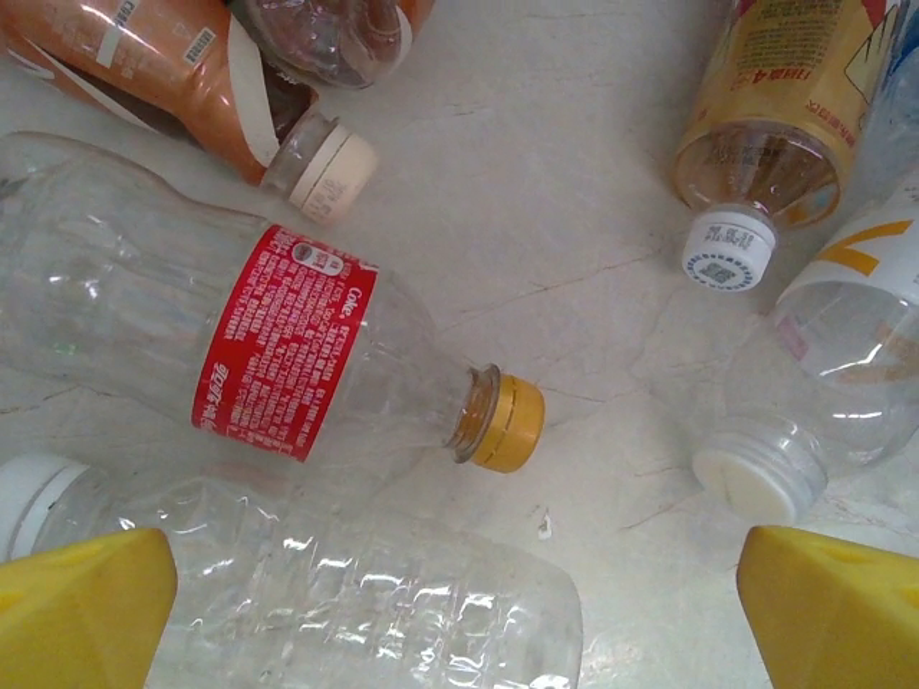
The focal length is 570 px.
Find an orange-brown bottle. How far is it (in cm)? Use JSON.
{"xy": [770, 139], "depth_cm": 20.4}
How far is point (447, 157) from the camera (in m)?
0.23
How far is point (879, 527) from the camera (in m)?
0.25
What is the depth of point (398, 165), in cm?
21.9
